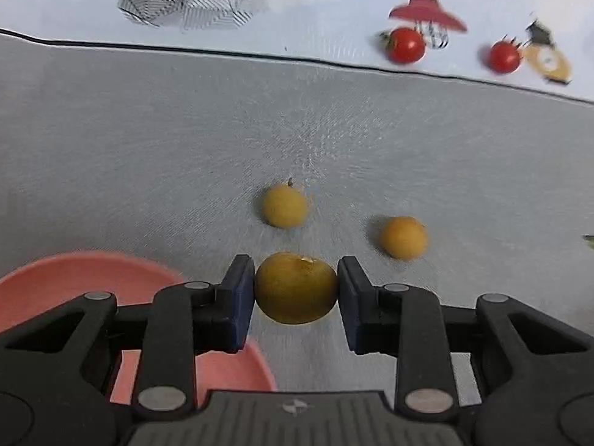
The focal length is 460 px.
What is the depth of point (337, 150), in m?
0.323
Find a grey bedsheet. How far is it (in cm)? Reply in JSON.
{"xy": [127, 145], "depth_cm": 29.5}
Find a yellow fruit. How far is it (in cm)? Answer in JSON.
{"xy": [296, 287], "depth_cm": 13.0}
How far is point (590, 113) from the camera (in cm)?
39.2
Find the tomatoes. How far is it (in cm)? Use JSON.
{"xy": [406, 46], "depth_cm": 35.6}
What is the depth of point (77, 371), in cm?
6.2
